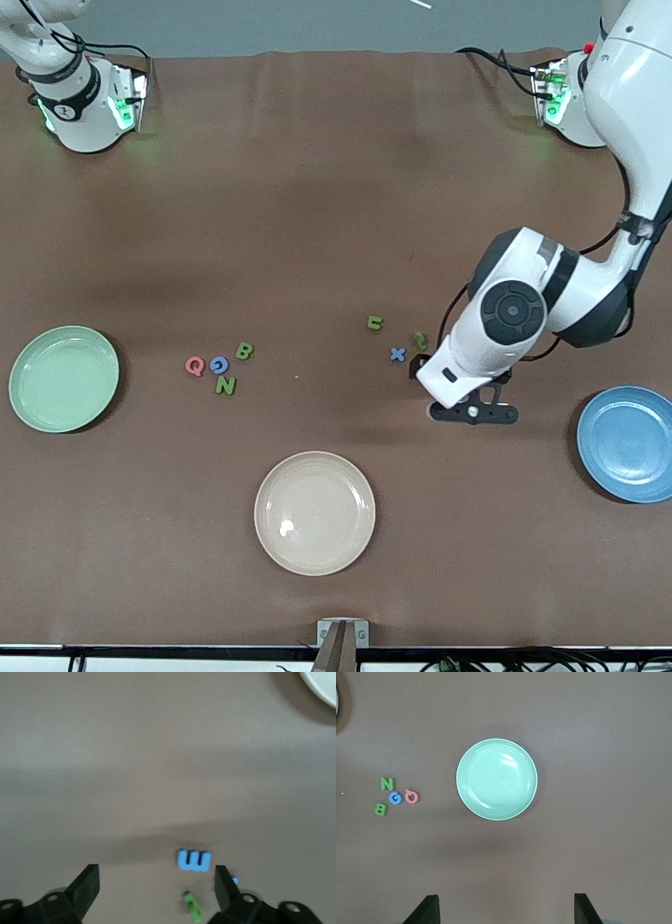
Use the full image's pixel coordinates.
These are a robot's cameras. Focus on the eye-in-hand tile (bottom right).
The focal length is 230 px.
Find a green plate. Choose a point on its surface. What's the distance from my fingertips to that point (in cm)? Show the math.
Where the fingertips would meet: at (506, 898), depth: about 16.4 cm
Green plate: at (496, 779), depth: about 57.9 cm
Forward = object depth - fingertip depth = 57.9 - 16.4 = 41.5 cm
Right of the fingertips: about -5.3 cm
Down from the fingertips: about -15.0 cm
Straight-line distance = sqrt(forward^2 + right^2 + down^2) = sqrt(41.5^2 + (-5.3)^2 + (-15.0)^2) = 44.4 cm
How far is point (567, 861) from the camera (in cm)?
62.2
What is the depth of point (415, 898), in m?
0.652
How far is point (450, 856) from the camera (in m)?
0.625
